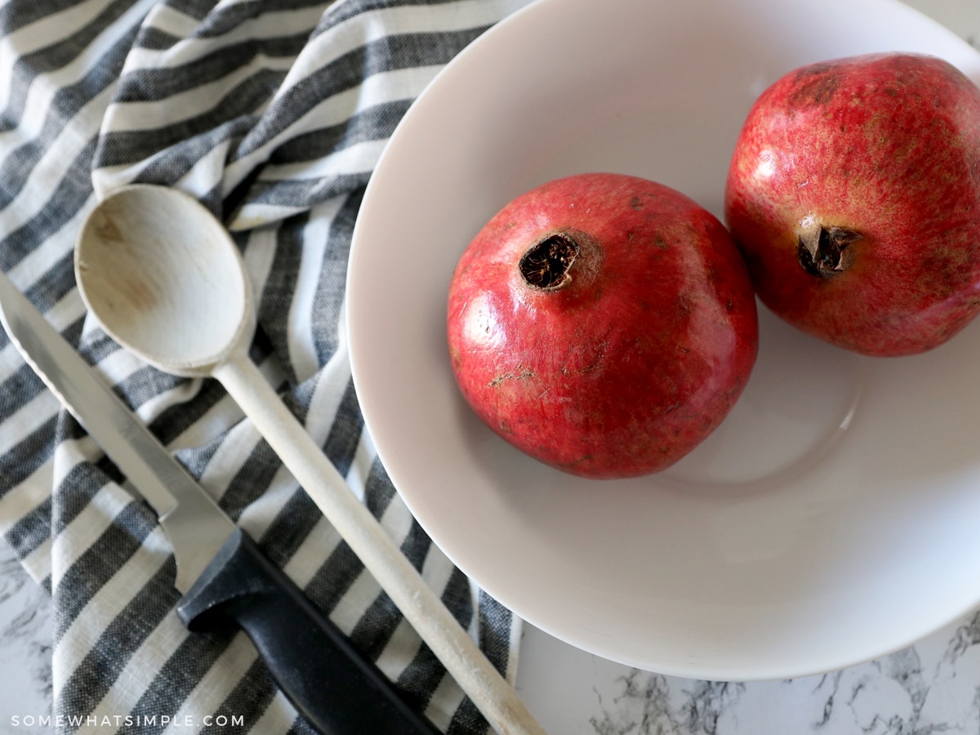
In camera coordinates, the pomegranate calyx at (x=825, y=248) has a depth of 343 millimeters.
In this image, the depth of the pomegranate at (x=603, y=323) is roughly 339 millimeters.
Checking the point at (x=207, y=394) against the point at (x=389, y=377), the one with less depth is the point at (x=389, y=377).
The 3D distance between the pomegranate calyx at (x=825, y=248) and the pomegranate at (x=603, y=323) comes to 70 millimeters.
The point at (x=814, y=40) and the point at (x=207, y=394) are 268 millimeters apart.
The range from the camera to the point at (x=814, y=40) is 408 millimeters.
